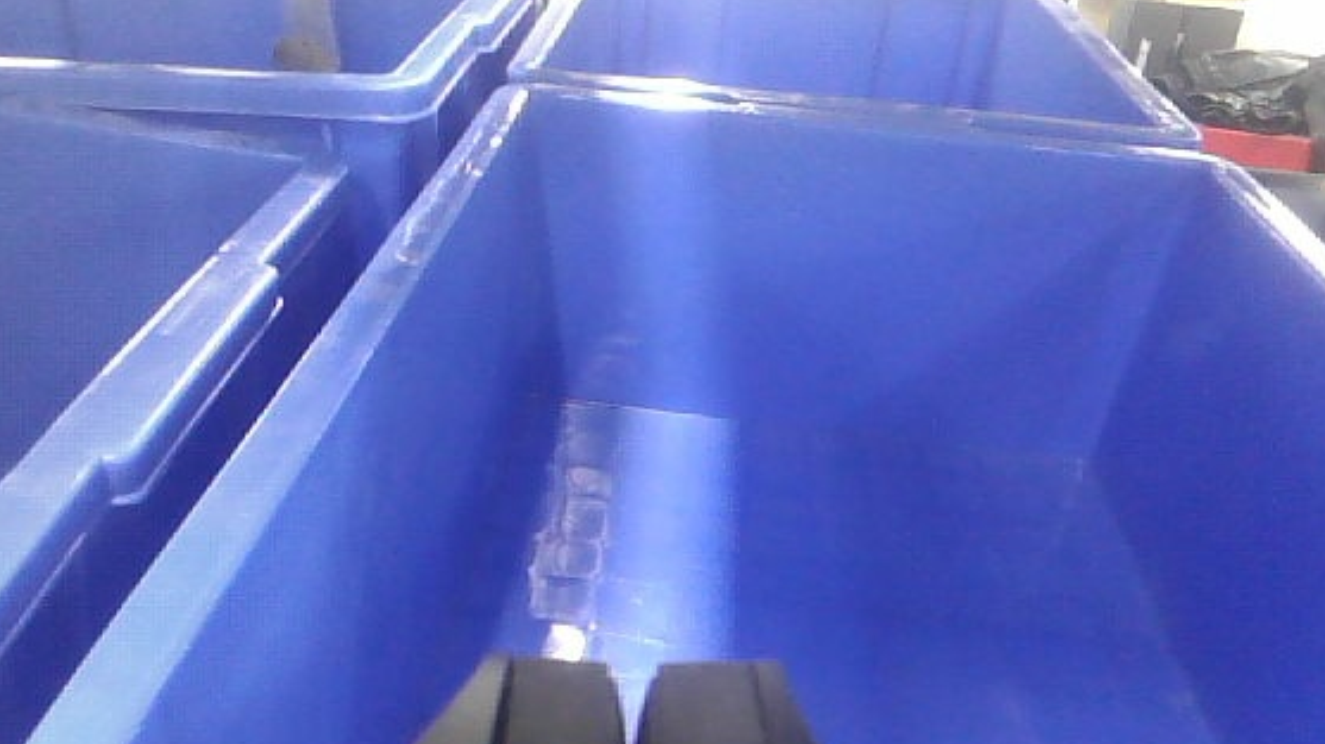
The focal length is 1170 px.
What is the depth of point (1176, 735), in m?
0.458
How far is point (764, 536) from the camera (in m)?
0.549
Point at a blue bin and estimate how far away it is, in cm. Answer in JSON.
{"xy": [859, 32], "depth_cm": 92.9}
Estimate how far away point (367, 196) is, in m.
0.487
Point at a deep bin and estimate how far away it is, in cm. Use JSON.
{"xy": [698, 381], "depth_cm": 62.4}
